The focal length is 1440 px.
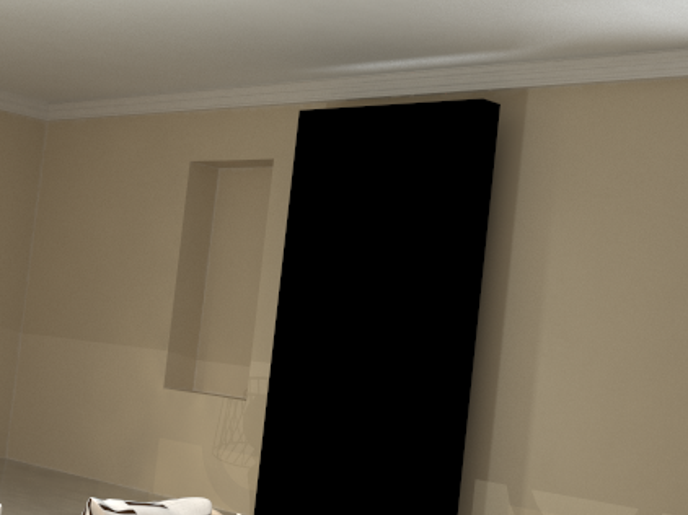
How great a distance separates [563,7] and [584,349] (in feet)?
5.08

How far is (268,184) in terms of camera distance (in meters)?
8.28

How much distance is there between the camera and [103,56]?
25.2 ft

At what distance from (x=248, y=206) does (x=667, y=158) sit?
9.23 feet

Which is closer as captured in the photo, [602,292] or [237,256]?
[602,292]

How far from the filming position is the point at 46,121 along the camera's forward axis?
372 inches

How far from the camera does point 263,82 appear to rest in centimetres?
798

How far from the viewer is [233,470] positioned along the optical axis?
7.84 m

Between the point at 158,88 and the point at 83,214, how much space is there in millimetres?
1059

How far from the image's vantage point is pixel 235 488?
25.6ft

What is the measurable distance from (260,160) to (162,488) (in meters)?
1.96

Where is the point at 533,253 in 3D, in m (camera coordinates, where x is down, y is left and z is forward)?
(-0.02, -0.86, 6.71)

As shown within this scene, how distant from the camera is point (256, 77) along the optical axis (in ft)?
25.8

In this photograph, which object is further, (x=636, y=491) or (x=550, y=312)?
(x=550, y=312)

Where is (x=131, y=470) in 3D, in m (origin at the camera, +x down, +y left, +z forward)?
(1.25, 1.25, 8.42)

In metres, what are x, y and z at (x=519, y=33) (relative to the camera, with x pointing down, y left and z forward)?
(-0.96, -0.74, 6.31)

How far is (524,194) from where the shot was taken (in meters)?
6.79

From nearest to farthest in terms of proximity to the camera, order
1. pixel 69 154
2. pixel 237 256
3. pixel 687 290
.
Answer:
pixel 687 290 → pixel 237 256 → pixel 69 154

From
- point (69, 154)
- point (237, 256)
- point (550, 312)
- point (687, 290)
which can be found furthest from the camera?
point (69, 154)

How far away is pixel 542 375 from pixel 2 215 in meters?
4.12

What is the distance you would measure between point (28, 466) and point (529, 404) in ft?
12.0

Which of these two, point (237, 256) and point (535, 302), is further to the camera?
point (237, 256)

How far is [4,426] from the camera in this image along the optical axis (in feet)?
30.4
